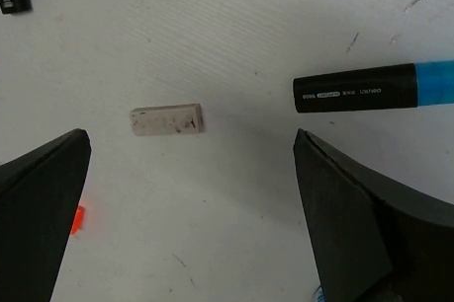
- the grey eraser at (182, 118) left-right relation to gripper: left
- the blue-capped highlighter at (408, 85) horizontal side vs hand: right
- the grey eraser at (182, 118) depth along approach from fingertips: 8.4 centimeters
- jaw tips to the blue-capped highlighter at (408, 85) forward along the gripper's pointing direction: 6.9 centimeters
